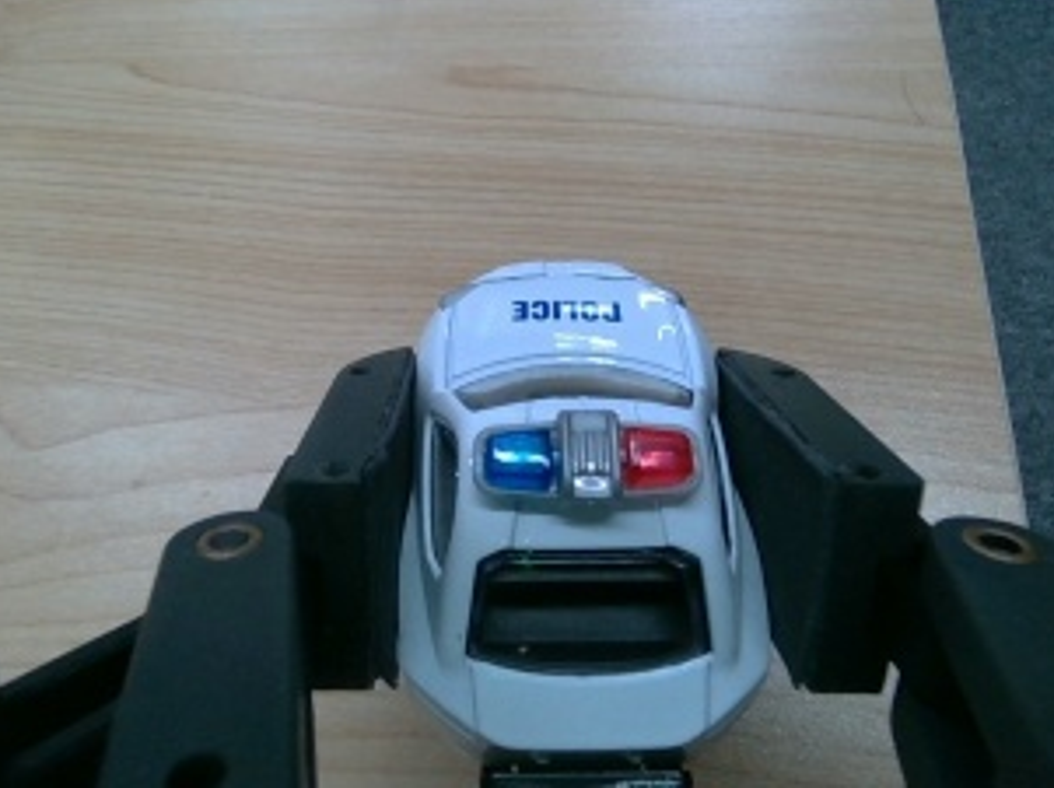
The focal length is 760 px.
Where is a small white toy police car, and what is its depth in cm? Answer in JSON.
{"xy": [586, 621], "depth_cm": 7.6}
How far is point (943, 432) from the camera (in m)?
0.136
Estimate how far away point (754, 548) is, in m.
0.085
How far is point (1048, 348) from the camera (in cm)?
81.9
